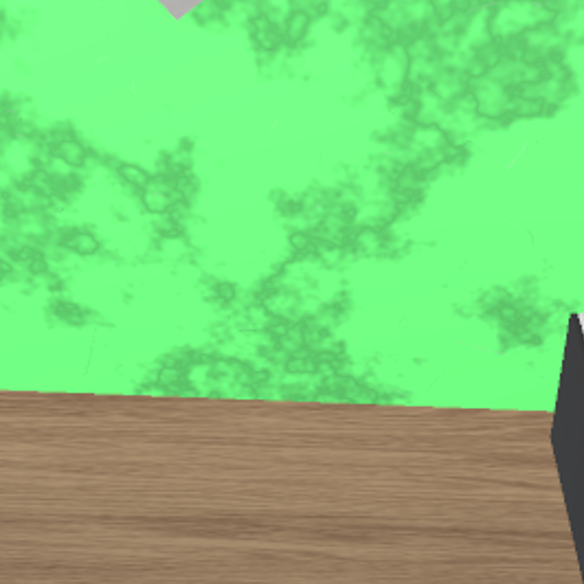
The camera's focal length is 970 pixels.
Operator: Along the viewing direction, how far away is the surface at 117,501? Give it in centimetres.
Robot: 161 cm
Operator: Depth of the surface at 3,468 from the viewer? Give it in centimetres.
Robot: 158 cm
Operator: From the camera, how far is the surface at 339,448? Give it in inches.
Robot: 59 in
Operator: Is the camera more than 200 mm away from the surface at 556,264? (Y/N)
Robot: Y
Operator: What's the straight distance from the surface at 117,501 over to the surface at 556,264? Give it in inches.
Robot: 50 in
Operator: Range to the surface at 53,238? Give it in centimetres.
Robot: 48 cm
